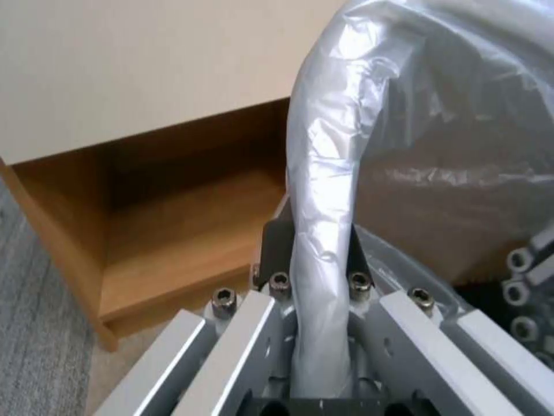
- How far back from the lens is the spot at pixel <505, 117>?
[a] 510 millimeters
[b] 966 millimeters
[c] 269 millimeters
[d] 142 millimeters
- d
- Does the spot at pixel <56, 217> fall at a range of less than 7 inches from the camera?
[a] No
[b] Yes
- a
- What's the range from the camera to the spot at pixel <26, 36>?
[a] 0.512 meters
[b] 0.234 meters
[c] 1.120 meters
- b
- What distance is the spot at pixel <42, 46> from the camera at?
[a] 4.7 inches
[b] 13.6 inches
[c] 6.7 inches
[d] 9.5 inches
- d
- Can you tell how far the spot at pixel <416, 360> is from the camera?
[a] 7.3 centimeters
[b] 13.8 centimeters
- a
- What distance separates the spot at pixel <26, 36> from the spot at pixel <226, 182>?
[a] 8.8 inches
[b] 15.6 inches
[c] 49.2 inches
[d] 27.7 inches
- b
